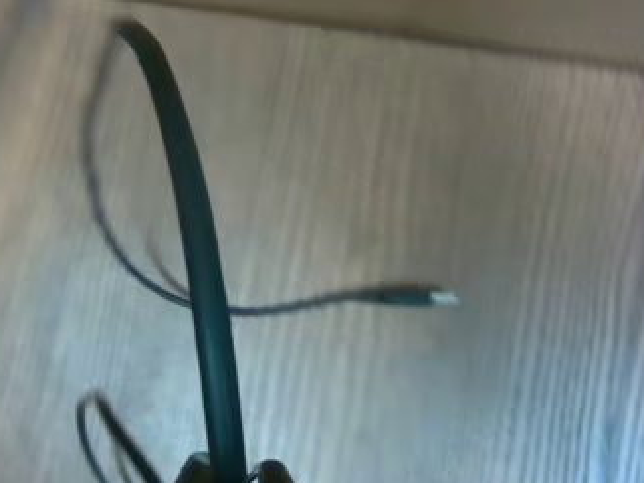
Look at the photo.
please estimate depth for point 76,412
Use a full sentence.
Seen from the camera, point 76,412 lies at a depth of 34.5cm.
What is the depth value of point 450,460? Use a full sentence.
The distance from the camera to point 450,460 is 35.7cm.
What's the camera depth reading for point 486,240? Use a full sentence.
In camera coordinates, point 486,240 has a depth of 36.3cm.
What's the camera depth reading for point 260,450? Use a full sentence.
The estimated depth of point 260,450 from the camera is 35.0cm.
How long would a straight line from point 486,240 to point 460,22 be? Use a full sentence.
Going straight from point 486,240 to point 460,22 covers 11.5cm.
Let me know the depth of point 151,153. Use a full sentence.
The picture puts point 151,153 at a depth of 35.3cm.
Could you work out the distance between point 450,460 and point 151,153? Use a full sentence.
A straight line from point 450,460 to point 151,153 would be 23.6cm long.
